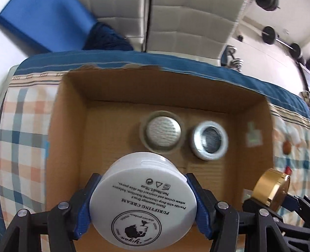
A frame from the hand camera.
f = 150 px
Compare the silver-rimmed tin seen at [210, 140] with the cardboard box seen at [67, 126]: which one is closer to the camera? the cardboard box
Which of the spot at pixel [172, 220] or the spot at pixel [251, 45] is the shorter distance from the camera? the spot at pixel [172, 220]
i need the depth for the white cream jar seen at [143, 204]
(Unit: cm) 7.9 cm
